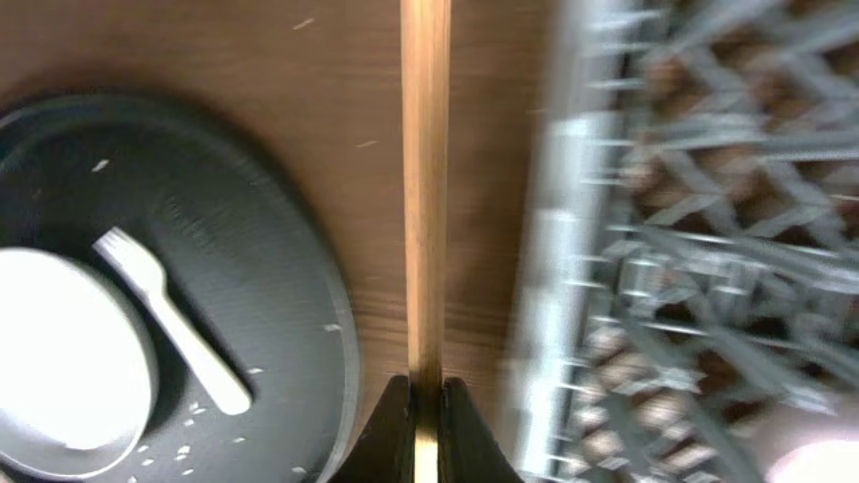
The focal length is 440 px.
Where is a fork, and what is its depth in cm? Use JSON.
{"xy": [132, 260], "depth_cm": 31.9}
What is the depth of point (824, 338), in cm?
24.5
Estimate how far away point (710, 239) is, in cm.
24.6
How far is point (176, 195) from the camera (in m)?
0.31
